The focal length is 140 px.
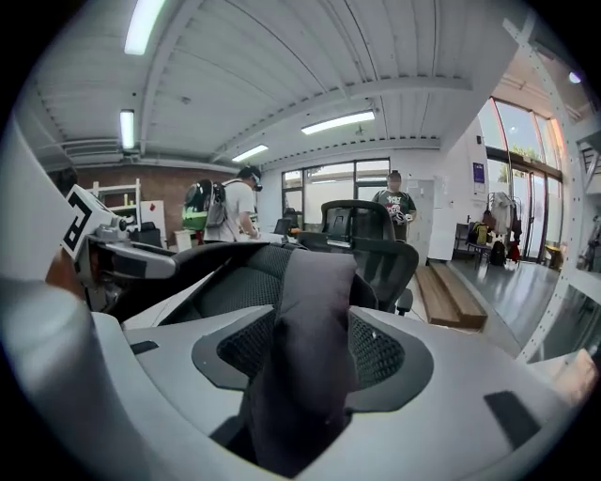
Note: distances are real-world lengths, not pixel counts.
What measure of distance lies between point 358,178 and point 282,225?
8.359 ft

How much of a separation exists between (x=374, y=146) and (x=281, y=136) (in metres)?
2.332

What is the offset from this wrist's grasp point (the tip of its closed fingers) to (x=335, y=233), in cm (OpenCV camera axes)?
(10.7, -7.8, 38.2)

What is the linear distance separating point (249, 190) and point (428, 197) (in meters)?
3.242

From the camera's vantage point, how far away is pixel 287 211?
181.04 inches

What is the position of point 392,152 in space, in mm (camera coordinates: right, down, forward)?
(2156, -2207, 2911)

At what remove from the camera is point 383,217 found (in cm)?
48.2

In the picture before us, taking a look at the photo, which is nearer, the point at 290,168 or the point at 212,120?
the point at 212,120

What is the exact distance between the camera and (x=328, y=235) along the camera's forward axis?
51.4cm

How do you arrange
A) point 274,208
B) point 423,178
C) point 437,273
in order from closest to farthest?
point 437,273 < point 423,178 < point 274,208

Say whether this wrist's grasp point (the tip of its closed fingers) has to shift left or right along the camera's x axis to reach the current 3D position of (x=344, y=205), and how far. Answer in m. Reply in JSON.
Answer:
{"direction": "right", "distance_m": 0.146}

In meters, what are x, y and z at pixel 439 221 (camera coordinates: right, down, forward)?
(2.653, -0.389, 2.234)

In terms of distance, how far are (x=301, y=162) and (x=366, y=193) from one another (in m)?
2.369

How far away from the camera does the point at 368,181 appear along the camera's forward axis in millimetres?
3573

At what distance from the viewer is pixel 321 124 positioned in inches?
75.43

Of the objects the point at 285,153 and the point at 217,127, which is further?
the point at 285,153

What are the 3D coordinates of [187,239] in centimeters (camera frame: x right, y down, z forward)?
(-311.0, -3.8, 305.8)

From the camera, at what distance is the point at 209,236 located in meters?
1.040

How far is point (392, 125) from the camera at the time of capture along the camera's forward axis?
2179 mm

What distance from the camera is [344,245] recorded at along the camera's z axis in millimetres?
488

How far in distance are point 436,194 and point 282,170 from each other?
15.148 ft

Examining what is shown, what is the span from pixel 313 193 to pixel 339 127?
7.465ft

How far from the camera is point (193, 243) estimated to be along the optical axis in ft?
11.171

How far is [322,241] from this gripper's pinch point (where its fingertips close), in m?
0.469

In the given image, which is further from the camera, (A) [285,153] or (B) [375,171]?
(A) [285,153]

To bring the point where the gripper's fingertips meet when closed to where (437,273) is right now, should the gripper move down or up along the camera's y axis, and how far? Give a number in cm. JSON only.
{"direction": "down", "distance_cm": 52.9}

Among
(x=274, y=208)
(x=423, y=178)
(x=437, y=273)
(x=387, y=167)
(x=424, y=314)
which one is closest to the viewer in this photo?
(x=424, y=314)
